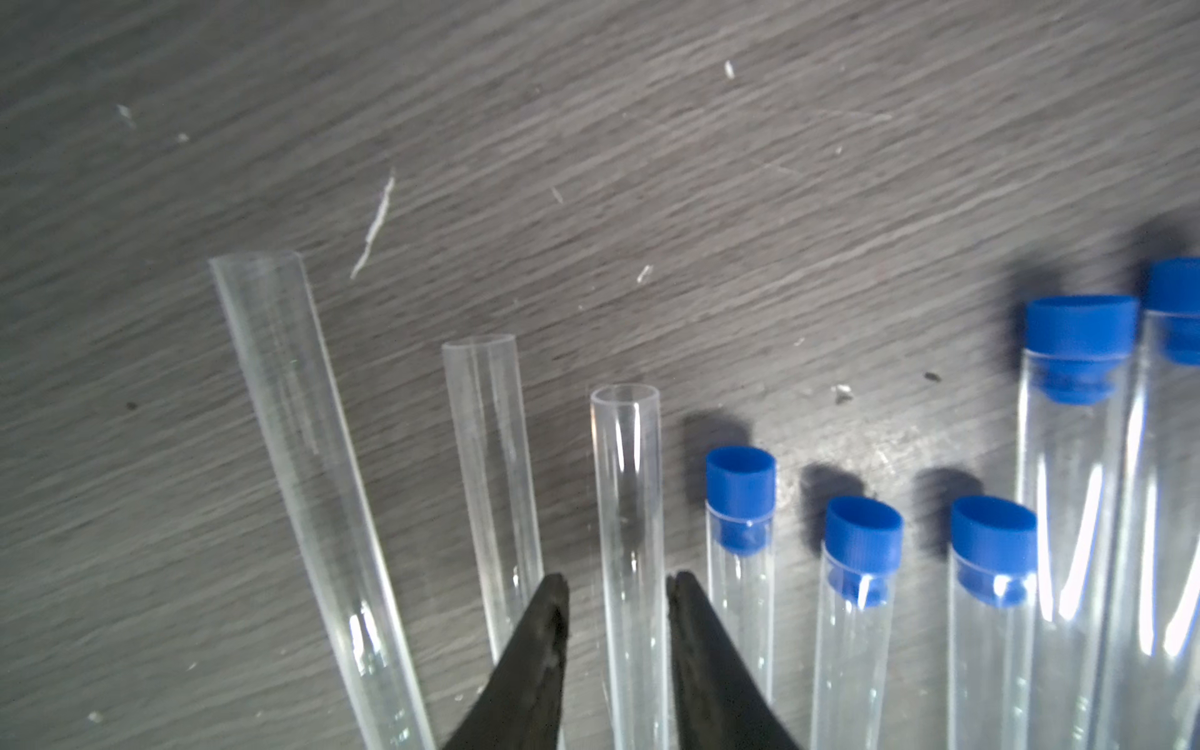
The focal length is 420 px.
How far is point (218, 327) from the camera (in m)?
0.097
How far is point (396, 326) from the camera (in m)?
0.097
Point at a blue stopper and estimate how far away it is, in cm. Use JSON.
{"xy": [739, 472], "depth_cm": 8.9}
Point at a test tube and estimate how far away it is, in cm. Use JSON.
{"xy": [864, 524], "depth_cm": 9.2}
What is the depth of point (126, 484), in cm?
10.5
